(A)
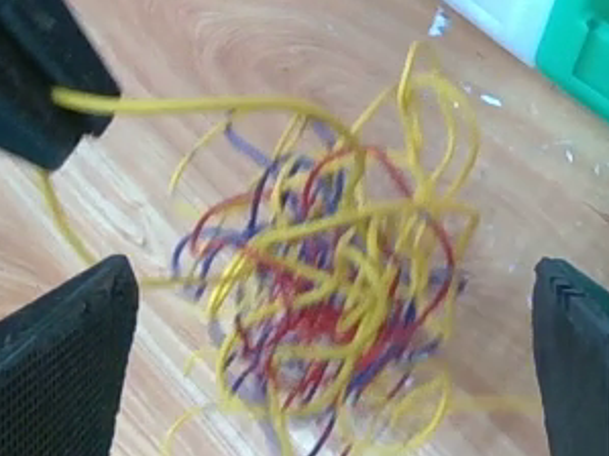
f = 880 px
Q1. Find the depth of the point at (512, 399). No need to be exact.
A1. 29 cm

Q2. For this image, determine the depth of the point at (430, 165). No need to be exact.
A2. 33 cm

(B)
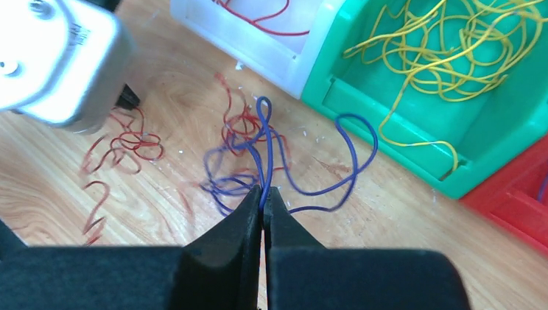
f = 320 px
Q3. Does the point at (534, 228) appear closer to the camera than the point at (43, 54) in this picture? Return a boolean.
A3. false

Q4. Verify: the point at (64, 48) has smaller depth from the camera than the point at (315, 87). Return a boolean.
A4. true

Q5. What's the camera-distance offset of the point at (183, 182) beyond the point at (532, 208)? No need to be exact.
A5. 8 cm

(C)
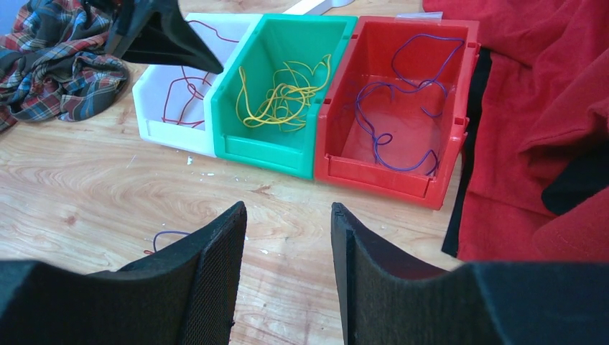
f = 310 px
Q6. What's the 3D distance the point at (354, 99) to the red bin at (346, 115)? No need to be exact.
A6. 4 cm

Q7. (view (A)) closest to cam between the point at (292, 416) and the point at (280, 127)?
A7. the point at (292, 416)

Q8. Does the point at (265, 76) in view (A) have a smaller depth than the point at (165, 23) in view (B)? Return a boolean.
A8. false

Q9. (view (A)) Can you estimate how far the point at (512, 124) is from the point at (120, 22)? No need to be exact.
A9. 20 cm

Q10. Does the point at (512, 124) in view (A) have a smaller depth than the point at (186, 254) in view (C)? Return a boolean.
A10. false

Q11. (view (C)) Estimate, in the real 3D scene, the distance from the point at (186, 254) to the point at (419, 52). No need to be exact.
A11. 33 cm

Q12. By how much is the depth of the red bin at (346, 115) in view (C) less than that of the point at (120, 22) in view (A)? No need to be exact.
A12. 9 cm

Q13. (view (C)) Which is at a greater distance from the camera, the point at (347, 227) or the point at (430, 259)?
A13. the point at (430, 259)

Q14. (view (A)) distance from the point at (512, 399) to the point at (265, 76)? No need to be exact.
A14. 17 cm

